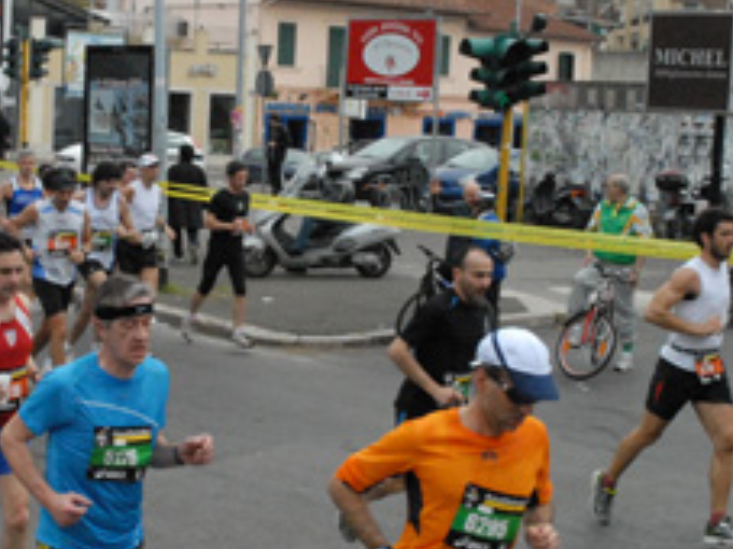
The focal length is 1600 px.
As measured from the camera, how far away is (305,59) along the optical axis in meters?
64.0

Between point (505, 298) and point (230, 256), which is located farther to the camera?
point (505, 298)

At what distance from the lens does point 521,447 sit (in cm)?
496

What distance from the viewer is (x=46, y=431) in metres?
5.45

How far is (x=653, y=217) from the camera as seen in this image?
32.1 m

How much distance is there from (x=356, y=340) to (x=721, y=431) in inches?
301

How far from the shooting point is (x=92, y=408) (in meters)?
5.43

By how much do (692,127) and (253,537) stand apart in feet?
91.0

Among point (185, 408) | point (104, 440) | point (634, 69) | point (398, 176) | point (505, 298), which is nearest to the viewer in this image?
point (104, 440)

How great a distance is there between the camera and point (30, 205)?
12480 mm

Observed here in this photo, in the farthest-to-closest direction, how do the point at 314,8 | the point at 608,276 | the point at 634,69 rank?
the point at 634,69 > the point at 314,8 > the point at 608,276

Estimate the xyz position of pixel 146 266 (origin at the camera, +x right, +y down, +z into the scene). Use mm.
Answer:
(-2021, -75, 14630)

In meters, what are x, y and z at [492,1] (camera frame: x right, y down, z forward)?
(6.22, -13.56, 80.28)

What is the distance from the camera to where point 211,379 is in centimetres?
1389

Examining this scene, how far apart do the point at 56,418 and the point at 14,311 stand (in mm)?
1743

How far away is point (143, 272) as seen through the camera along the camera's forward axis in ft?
47.5

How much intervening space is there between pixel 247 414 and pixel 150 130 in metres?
9.72

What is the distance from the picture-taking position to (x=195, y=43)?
2430 inches

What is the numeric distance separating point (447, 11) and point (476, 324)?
61.1 m

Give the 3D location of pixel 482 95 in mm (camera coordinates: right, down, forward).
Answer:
(1225, -1900, 17117)

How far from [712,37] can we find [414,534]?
23885mm

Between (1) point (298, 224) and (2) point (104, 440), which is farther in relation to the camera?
(1) point (298, 224)

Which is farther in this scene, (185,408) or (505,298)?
(505,298)
